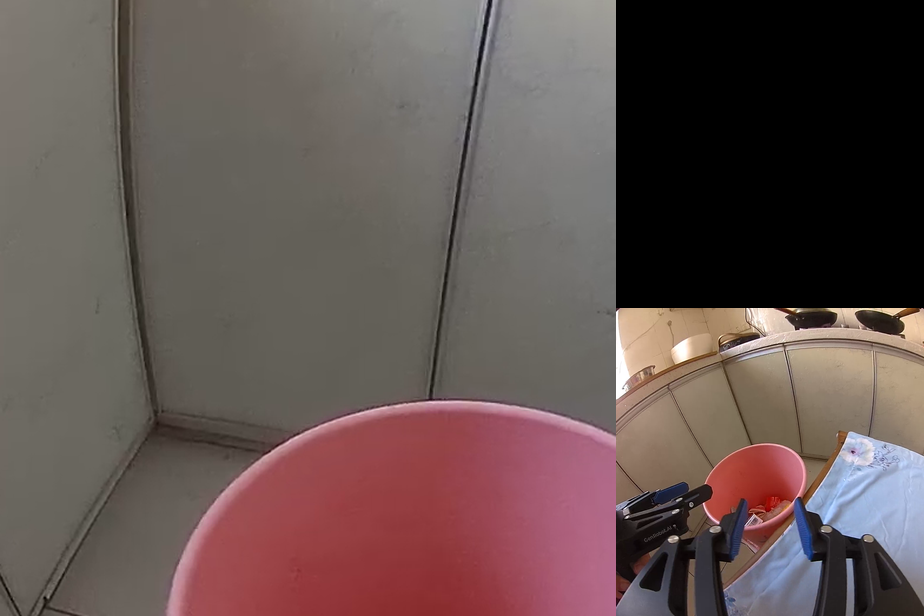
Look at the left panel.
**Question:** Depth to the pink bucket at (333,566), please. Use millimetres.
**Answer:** 317 millimetres

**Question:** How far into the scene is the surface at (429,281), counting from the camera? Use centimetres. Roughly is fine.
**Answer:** 79 centimetres

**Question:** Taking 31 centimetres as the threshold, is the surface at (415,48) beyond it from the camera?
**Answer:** Yes

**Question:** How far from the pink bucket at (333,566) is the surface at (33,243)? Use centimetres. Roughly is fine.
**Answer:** 50 centimetres

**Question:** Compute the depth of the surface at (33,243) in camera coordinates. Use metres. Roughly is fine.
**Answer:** 0.68 metres

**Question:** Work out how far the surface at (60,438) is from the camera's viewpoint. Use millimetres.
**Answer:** 776 millimetres

